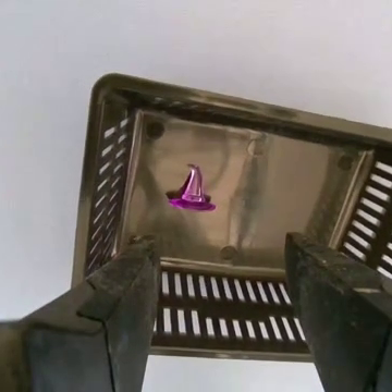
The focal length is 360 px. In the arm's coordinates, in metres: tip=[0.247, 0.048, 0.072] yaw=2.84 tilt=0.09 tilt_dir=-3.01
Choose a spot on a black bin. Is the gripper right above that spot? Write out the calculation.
Black bin: at (277, 207)
Going straight down, the gripper lands at: (197, 189)
Offset right in the image ≈ 0.043 m
Offset up in the image ≈ -0.012 m
Image right, in the arm's axes = (cos(yaw), sin(yaw)) = (cos(2.84), sin(2.84)) = (-0.955, 0.297)
Image up, in the arm's axes = (-sin(yaw), cos(yaw)) = (-0.297, -0.955)
Move = offset right × image right + offset up × image up = 0.043 × (-0.955, 0.297) + (-0.012) × (-0.297, -0.955) = (-0.038, 0.024) m
Goal = tip + move = (0.247, 0.048) + (-0.038, 0.024) = (0.209, 0.072) m
Length of the move = √((-0.038)² + 0.024²) = 0.045 m
Lined up (within 0.02 m)? 0.045 ≥ 0.02, so no
